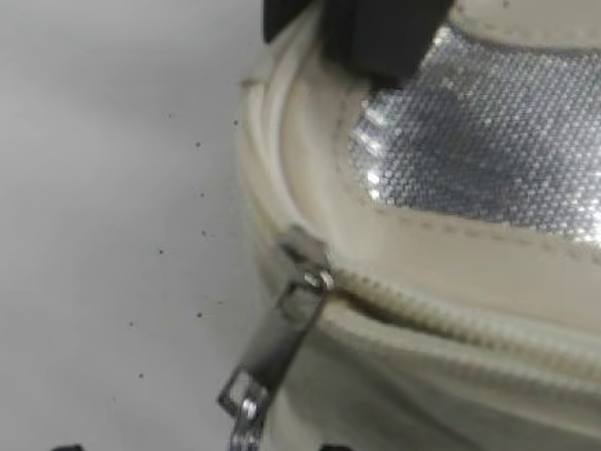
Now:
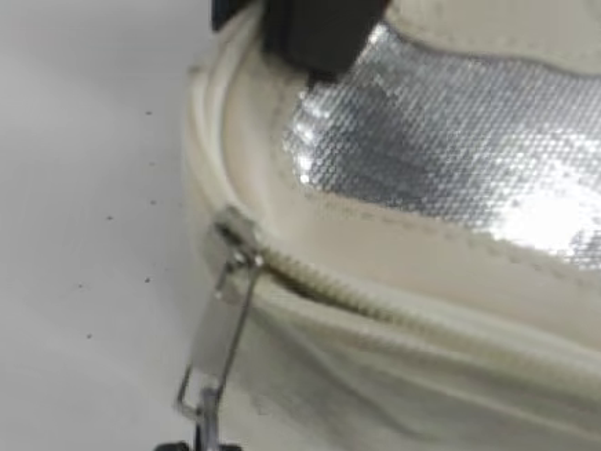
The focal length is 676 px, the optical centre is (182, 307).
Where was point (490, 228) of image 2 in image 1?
[594, 236]
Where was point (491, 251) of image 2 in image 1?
[598, 263]
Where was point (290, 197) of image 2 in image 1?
[359, 213]
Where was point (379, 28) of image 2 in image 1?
[443, 29]
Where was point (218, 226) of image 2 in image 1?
[283, 247]
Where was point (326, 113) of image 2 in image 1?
[392, 122]
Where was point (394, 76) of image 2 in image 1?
[465, 78]
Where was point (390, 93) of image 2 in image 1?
[462, 95]
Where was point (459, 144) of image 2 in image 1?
[547, 145]
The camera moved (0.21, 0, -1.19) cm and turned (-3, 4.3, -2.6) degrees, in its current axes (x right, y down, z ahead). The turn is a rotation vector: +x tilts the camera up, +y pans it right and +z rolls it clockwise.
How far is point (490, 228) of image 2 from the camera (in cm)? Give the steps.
Same point in image 1: (594, 236)
Lens distortion: small
With the camera's turn undone = (594, 236) rotated by (3, -4.3, 2.6) degrees = (533, 221)
Shift in x = 533 − 490 = 43 px
Pixels from centre = 533 − 182 = 351 px
Depth = (focal length × move right − pixels from centre × move ahead) ÷ shift = (676 × 0.21 − 351 × (-1.19)) ÷ 43 = (141.96 − (-417.69)) ÷ 43 = 559.65 ÷ 43 = 13.0 cm
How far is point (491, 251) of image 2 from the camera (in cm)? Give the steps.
Same point in image 1: (598, 263)
Lens distortion: small
With the camera's turn undone = (598, 263) rotated by (3, -4.3, 2.6) degrees = (535, 247)
Shift in x = 535 − 491 = 44 px
Pixels from centre = 535 − 182 = 353 px
Depth = (focal length × move right − pixels from centre × move ahead) ÷ shift = (676 × 0.21 − 353 × (-1.19)) ÷ 44 = (141.96 − (-420.07)) ÷ 44 = 562.03 ÷ 44 = 12.8 cm
